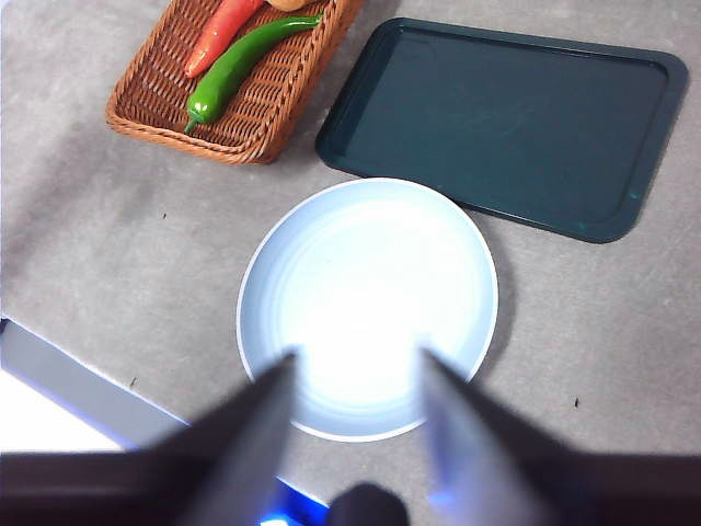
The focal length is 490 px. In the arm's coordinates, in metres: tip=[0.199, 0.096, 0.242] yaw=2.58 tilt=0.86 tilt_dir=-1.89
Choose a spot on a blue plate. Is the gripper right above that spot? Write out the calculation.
Blue plate: at (368, 307)
Where the gripper would land: (454, 458)
Gap right in the image: about -0.056 m
Gap up in the image: about 0.109 m
Image right, in the arm's axes = (cos(yaw), sin(yaw)) = (cos(2.58), sin(2.58)) = (-0.846, 0.533)
Image up, in the arm's axes = (-sin(yaw), cos(yaw)) = (-0.533, -0.846)
Move = gap right * image right + gap up * image up = -0.056 * (-0.846, 0.533) + 0.109 * (-0.533, -0.846) = (-0.011, -0.122) m
Goal = tip + move = (0.199, 0.096) + (-0.011, -0.122) = (0.188, -0.026) m
Distance to move = sqrt((-0.011)^2 + (-0.122)^2) = 0.122 m
Lined up (within 0.02 m)? 0.122 >= 0.02, so no
